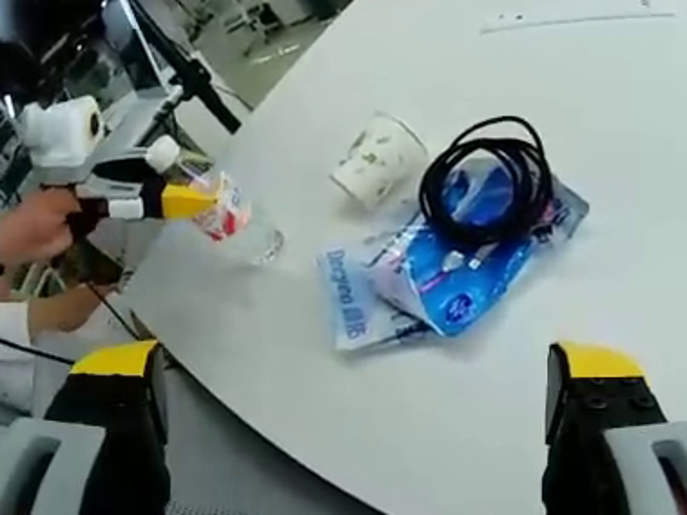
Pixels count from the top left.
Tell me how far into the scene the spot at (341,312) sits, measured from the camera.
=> approximately 31.0 cm
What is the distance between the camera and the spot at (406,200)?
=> approximately 34.7 cm
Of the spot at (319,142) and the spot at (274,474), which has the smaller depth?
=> the spot at (274,474)
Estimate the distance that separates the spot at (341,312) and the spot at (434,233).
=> approximately 9.8 cm
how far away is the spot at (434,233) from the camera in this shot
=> approximately 30.3 cm
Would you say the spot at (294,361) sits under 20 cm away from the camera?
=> no
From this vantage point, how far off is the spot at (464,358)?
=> approximately 25.2 cm
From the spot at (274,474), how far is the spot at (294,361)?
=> approximately 10.3 cm
